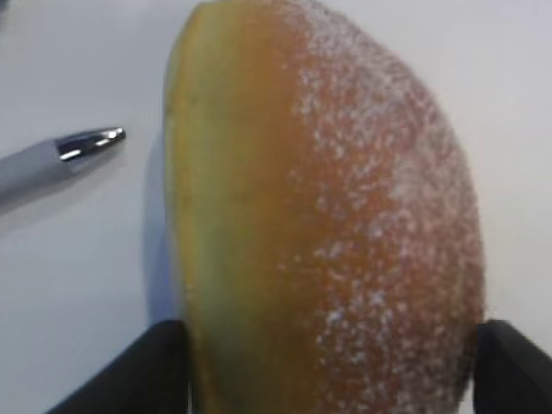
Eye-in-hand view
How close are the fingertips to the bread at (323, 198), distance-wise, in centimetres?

4.0 cm in a straight line.

